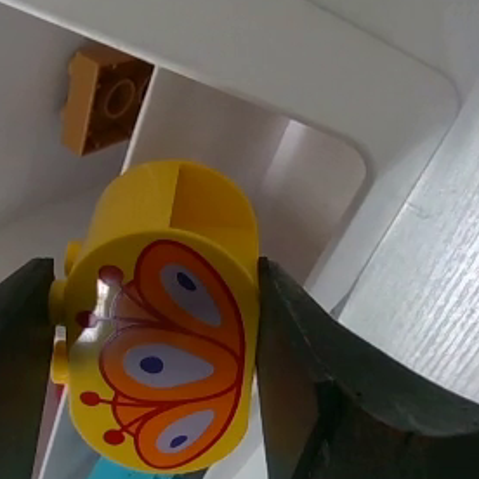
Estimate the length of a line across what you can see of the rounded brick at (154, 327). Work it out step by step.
True span ≈ 6.7 cm
Opposite edges: (151, 162), (158, 475)
Span in the image = √((158 − 151)² + (475 − 162)²) = 313 px
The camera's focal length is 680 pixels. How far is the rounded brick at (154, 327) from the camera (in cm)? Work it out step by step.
Distance from the camera = focal length × true span ÷ span in the image = 680 × 6.7 ÷ 313 = 14.6 cm
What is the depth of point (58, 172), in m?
0.233
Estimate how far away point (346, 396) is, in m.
0.078
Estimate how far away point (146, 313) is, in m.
0.132
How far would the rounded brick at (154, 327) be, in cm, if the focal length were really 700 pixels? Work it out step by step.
Distance from the camera = focal length × true span ÷ span in the image = 700 × 6.7 ÷ 313 = 15.0 cm
